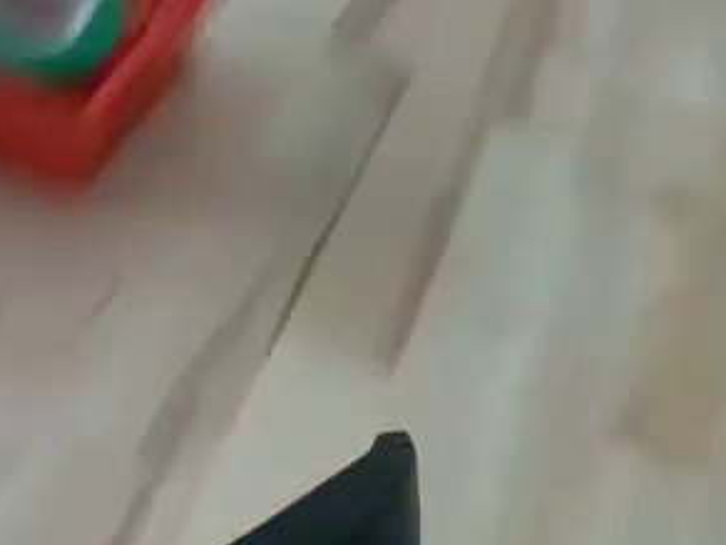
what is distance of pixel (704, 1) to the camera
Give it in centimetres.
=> 50.0 cm
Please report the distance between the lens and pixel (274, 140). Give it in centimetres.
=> 34.6 cm
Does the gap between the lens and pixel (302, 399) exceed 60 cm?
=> no
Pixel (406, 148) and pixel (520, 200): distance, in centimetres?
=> 5.5 cm
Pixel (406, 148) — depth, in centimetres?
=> 36.1 cm
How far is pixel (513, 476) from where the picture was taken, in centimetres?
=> 28.1 cm
